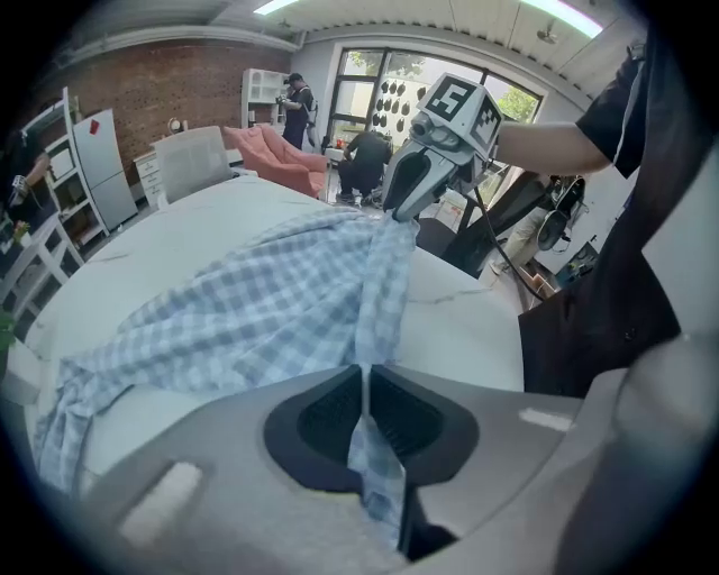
Operator: If I'm looking through this camera, how far away is the cloth near [257, 315]? Report lengths in cm.
Robot: That's 14.3 centimeters.
Operator: Give the depth of pixel [246, 367] relative to the camera. Report lengths in cm.
Robot: Somewhere near 11.7 centimeters.
Operator: Find the distance between pixel [333, 220] and the camera. Report lengths in cm.
Robot: Close to 24.8 centimeters.
Operator: Quick check: how far is pixel [275, 301] from the cloth near [257, 315]? Report lengths in cm.
Robot: ~2.1 centimeters
Operator: I'm trying to tell which is farther from the camera, pixel [263, 171] or pixel [309, 328].
Robot: pixel [263, 171]
